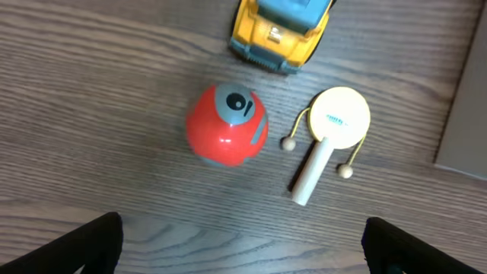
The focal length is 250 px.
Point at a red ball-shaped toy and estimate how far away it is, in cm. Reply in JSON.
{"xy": [227, 122], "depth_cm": 14.8}
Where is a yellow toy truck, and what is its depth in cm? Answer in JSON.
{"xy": [279, 26], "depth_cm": 15.3}
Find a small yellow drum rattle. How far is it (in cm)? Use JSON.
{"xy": [338, 111], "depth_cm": 19.9}
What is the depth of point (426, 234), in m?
0.227
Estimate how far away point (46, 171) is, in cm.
20.4
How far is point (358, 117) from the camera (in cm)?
20.0
